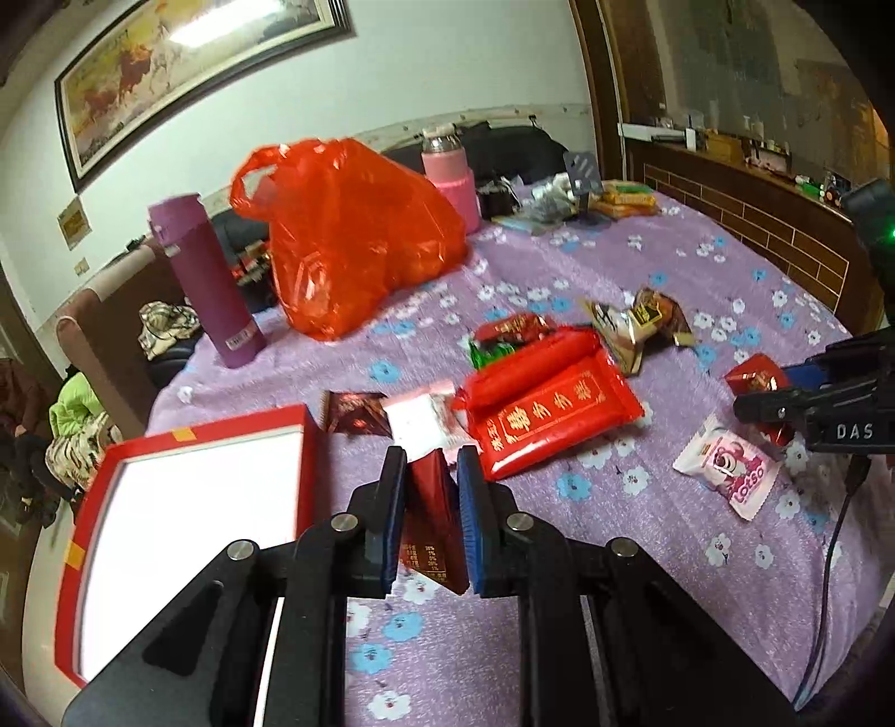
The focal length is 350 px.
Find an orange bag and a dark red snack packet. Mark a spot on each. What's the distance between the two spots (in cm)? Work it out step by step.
Orange bag: pixel (362, 228), depth ≈ 35.5 cm
Dark red snack packet: pixel (349, 412), depth ≈ 24.9 cm
Offset across the image ≈ 18.8 cm
Depth offset = 35.5 - 24.9 = 10.6 cm
Total distance = sqrt(offset across the image^2 + depth offset^2) = sqrt(18.8^2 + 10.6^2) = 21.6 cm
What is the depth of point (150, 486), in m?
0.230
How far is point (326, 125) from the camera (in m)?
1.335
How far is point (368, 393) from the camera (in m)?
0.260
